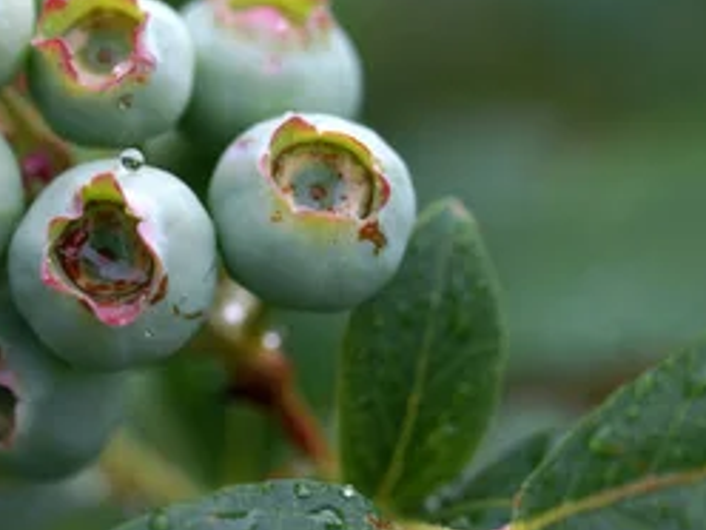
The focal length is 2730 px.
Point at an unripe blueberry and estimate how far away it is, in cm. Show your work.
Position in the image: (311, 212)
Endpoints: (220, 163), (399, 257)
Size in the image = √((399 - 220)² + (257 - 163)²) = 202 px
Real size ≈ 1.0 cm
Depth = focal length · real size / size in the image = 2730 · 1.0 / 202 = 13.5 cm
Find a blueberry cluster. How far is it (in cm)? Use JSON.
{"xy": [72, 155], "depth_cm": 14.6}
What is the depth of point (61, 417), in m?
0.140
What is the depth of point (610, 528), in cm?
12.7
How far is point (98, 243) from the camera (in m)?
0.134
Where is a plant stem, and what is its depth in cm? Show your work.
Position in the image: (266, 374)
Endpoints: (220, 289), (334, 477)
Size in the image = √((334 - 220)² + (477 - 289)²) = 220 px
Real size ≈ 1.3 cm
Depth = focal length · real size / size in the image = 2730 · 1.3 / 220 = 16.1 cm
